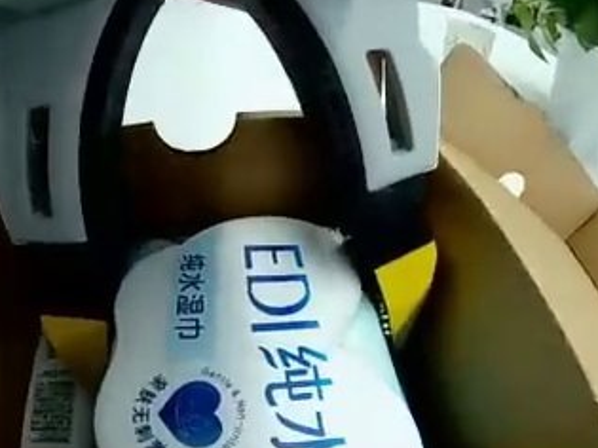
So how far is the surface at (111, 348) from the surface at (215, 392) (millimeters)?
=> 39 mm
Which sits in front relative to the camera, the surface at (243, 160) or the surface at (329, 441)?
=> The surface at (329, 441)
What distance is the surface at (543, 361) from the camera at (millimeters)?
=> 76 mm
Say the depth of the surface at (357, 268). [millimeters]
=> 121 mm
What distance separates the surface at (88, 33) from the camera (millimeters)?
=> 67 mm
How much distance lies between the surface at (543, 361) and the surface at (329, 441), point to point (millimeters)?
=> 53 mm
